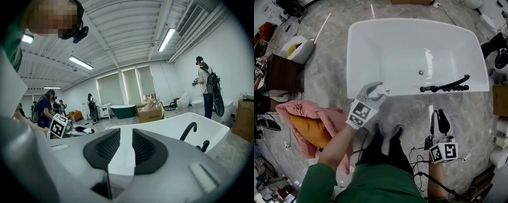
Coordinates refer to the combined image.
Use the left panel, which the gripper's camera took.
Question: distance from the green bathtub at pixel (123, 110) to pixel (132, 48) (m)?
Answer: 2.823 m

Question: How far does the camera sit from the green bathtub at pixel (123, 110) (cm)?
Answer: 279.1 cm

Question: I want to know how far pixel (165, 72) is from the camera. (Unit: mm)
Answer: 2968 mm

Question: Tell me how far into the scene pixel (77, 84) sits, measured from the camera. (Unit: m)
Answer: 3.763 m

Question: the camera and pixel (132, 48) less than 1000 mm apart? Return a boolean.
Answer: false

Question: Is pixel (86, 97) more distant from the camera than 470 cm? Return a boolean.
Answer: false

